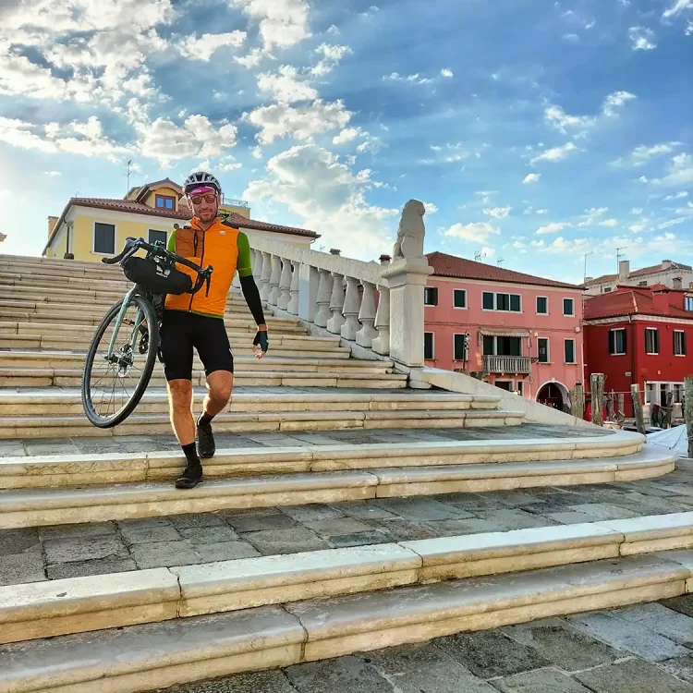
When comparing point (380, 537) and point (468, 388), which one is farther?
point (468, 388)

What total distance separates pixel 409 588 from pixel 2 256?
10930 millimetres

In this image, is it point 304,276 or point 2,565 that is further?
point 304,276

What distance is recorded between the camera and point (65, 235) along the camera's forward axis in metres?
34.9

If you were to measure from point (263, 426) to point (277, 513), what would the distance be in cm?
166

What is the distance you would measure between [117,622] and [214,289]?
1.77m

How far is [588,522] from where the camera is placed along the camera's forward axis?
323cm

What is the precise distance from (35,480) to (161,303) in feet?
3.65

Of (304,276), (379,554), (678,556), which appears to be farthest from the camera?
(304,276)

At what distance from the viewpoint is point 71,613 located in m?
2.00

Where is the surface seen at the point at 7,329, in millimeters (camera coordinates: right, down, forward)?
(-3793, -191, 6684)

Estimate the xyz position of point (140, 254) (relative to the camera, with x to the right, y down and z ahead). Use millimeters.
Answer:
(-1315, -588, 3816)

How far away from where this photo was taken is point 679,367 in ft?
124

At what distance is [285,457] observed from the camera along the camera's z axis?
3.68 m

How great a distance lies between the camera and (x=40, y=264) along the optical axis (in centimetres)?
1032

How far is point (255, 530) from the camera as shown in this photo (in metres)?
2.85

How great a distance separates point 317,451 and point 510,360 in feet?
110

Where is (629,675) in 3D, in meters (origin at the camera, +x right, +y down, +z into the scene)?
(0.95, 1.11, 2.00)

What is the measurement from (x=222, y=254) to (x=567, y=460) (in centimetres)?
305

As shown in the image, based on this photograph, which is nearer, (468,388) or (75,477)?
(75,477)

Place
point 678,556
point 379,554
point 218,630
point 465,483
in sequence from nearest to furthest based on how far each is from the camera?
point 218,630 < point 379,554 < point 678,556 < point 465,483

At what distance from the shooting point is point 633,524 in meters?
3.21

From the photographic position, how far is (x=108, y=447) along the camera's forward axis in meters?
3.72
